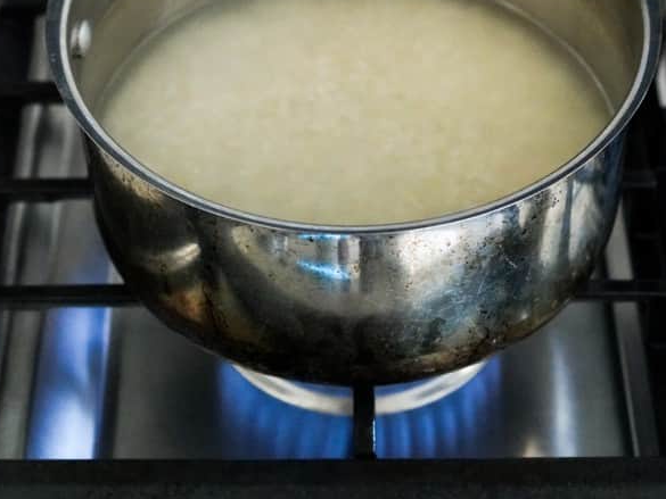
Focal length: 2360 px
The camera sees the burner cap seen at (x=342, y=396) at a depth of 81.4 centimetres.
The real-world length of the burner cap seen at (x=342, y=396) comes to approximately 8.1 centimetres.
